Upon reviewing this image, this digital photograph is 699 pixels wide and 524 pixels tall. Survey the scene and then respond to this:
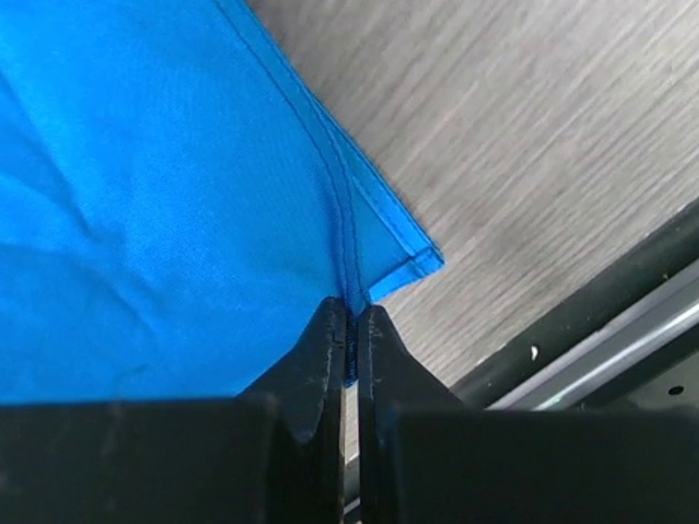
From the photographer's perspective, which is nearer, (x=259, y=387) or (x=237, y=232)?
(x=259, y=387)

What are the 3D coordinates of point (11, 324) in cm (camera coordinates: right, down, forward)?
(-12.0, 2.2, 21.2)

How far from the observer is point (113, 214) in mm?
182

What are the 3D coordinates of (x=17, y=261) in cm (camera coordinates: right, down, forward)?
(-10.9, 0.0, 19.5)

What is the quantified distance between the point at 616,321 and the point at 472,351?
2.66 inches

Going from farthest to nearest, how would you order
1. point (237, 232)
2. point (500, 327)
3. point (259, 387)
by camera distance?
1. point (500, 327)
2. point (237, 232)
3. point (259, 387)

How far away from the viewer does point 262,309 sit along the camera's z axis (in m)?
0.201

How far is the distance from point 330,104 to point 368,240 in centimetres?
4.6

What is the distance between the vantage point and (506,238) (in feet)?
0.644

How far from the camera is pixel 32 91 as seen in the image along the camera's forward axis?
0.157 m

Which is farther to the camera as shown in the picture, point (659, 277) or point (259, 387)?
point (659, 277)

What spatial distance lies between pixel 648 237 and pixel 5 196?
0.208 metres

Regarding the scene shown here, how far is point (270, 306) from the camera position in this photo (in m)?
0.200

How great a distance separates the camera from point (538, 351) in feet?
0.857

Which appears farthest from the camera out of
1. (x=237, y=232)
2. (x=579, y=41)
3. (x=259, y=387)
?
(x=237, y=232)

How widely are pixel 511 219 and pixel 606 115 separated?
0.141 feet

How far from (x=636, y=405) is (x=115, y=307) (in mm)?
208

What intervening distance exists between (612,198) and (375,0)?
0.324ft

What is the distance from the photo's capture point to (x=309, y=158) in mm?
169

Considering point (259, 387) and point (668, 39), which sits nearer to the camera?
point (259, 387)

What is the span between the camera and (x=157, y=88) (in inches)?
6.12

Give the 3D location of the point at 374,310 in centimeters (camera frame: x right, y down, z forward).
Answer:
(0.6, 1.1, 13.7)

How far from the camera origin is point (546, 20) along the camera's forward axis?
15.0cm
